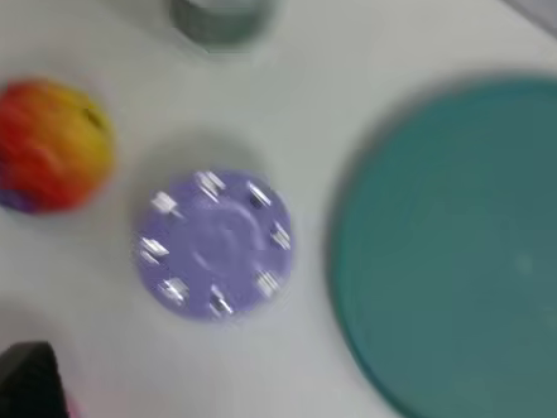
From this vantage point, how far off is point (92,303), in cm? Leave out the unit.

40.2

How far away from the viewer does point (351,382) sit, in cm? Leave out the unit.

41.2

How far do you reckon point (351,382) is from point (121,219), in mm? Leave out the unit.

151

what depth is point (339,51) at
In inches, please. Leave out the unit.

17.6

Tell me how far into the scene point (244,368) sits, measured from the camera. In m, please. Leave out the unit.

0.405

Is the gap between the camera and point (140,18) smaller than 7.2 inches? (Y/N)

N

